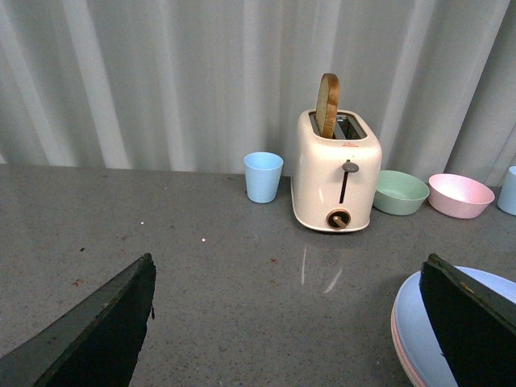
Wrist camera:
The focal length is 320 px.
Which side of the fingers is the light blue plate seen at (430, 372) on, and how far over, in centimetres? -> right 18.0 cm
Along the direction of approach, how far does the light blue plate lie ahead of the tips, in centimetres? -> approximately 12.8 cm
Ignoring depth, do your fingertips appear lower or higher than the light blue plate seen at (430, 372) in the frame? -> higher
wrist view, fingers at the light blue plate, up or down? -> down
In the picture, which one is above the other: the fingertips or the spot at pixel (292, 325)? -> the fingertips
